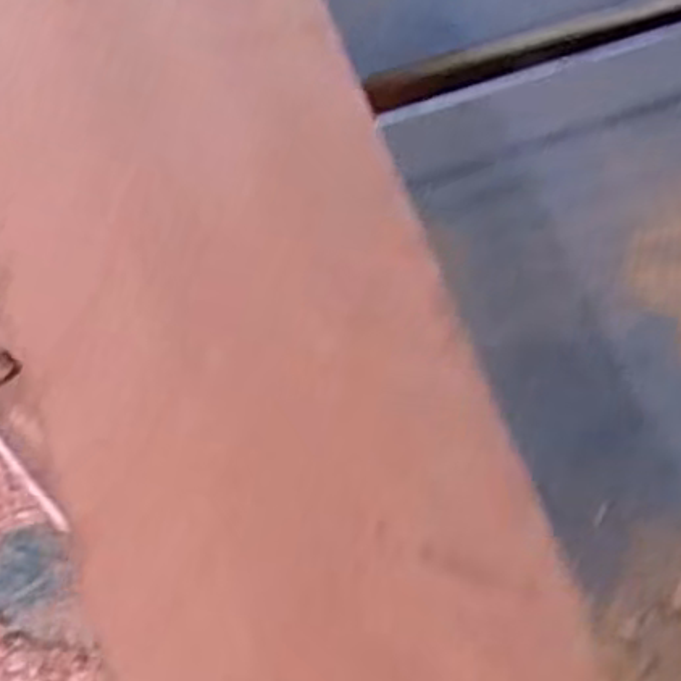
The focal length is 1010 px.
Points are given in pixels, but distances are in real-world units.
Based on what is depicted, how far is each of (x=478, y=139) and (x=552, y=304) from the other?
63mm

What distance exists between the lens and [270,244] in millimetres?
287

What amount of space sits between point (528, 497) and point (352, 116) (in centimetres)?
11.9

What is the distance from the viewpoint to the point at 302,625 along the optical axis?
0.259m

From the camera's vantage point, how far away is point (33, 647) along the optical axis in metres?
0.967

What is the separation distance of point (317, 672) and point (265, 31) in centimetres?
18.2

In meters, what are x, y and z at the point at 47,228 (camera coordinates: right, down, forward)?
(-0.083, -0.032, 0.282)

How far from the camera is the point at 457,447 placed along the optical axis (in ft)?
0.900

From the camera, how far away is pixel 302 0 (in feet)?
1.009

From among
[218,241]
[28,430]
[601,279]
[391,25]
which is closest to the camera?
[218,241]

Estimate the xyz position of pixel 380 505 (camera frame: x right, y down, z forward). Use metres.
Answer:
(0.010, 0.043, 0.268)

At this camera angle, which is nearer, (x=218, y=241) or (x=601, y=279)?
(x=218, y=241)

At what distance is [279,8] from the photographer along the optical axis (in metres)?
0.306

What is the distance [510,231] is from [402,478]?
0.109 metres

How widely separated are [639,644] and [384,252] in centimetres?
13.5

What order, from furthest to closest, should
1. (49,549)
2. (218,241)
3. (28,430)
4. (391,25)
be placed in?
1. (49,549)
2. (28,430)
3. (391,25)
4. (218,241)

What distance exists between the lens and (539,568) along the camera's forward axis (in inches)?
10.36

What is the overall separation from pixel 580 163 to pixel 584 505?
0.117 meters

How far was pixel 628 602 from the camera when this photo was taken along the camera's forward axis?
12.10 inches

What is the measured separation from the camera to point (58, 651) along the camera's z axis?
96.7cm

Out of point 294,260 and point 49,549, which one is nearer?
point 294,260

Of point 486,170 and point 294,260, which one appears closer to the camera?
point 294,260

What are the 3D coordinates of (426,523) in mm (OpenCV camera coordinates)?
(22, 47, 267)
